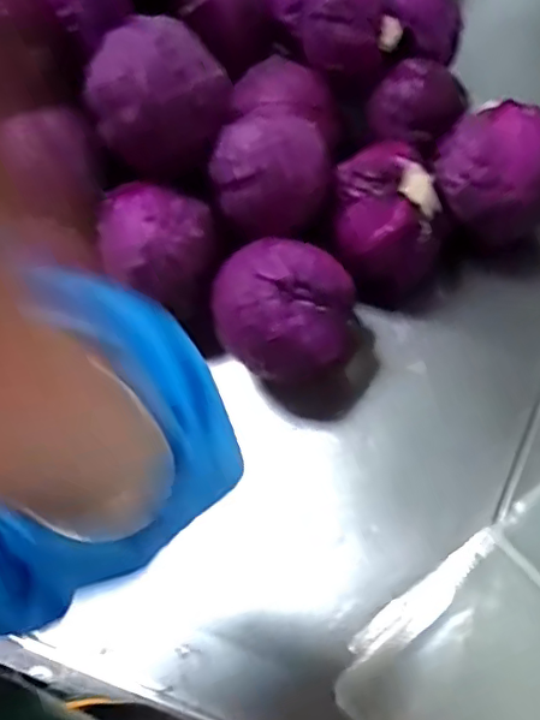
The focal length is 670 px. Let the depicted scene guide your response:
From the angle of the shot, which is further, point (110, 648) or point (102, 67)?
point (102, 67)

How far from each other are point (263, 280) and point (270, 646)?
12.37 inches

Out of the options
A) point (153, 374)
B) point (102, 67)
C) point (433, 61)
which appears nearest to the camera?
point (153, 374)

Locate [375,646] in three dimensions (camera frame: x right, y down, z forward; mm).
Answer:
(87, 241, 524)

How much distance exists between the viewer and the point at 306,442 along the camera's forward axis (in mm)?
641

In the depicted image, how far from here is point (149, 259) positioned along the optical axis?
25.15 inches

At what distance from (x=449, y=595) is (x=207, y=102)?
1.504 feet

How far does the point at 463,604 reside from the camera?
0.522 m

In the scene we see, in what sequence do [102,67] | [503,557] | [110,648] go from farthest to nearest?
[102,67], [110,648], [503,557]

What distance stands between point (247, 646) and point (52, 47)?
56.6 centimetres

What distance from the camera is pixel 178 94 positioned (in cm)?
63.0

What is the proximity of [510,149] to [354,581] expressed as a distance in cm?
40.4

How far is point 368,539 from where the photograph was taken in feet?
1.966

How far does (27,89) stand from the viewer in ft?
2.503

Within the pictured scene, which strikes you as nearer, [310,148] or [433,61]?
[310,148]

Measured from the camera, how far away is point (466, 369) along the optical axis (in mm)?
647

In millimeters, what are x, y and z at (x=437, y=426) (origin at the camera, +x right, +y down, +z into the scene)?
(160, 63, 627)

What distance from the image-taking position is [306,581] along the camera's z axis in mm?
591

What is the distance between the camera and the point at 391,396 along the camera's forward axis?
25.39 inches

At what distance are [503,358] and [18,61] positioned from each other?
52.2 cm

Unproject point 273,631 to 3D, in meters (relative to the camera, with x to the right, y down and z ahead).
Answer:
(0.001, 0.242, 0.568)

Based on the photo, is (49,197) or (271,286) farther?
(49,197)

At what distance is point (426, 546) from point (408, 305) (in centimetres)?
27.0
